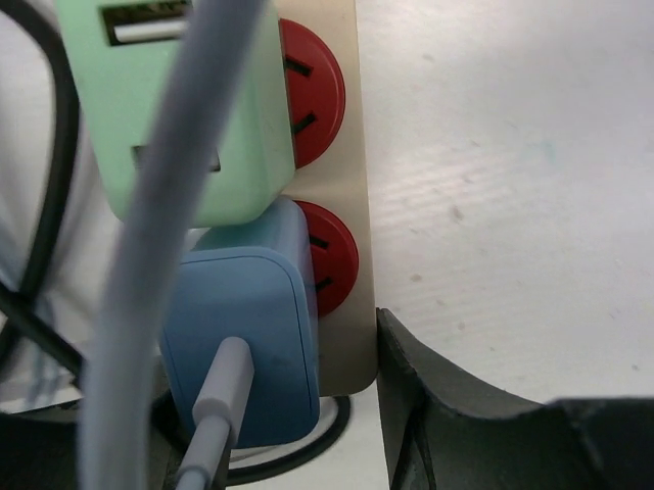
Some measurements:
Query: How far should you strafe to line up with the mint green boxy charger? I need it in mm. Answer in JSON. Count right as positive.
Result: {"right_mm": -29}
